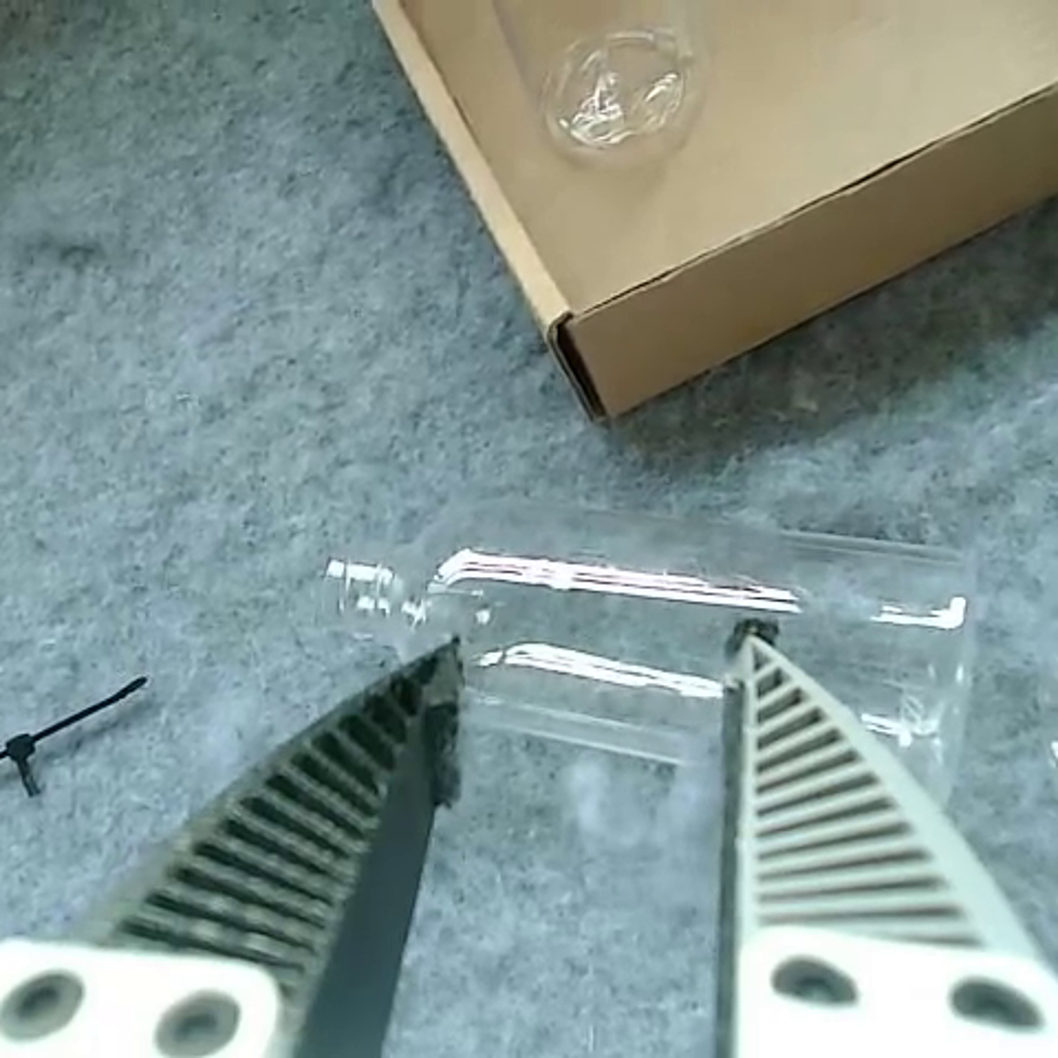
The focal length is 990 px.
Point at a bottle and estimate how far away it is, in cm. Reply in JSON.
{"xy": [591, 618], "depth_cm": 19.8}
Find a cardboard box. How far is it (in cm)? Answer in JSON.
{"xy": [871, 131], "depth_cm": 21.1}
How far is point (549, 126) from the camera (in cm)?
23.7
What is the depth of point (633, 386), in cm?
19.7
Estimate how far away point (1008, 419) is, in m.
0.185
